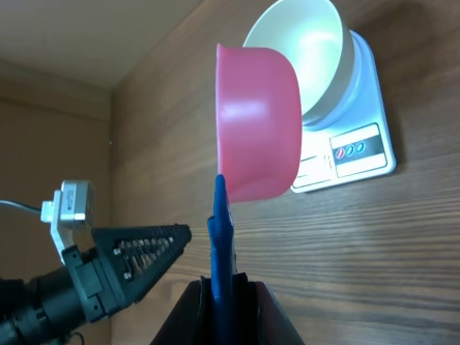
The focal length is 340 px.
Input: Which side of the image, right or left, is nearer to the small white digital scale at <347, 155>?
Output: Right
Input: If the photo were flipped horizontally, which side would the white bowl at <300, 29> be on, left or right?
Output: Left
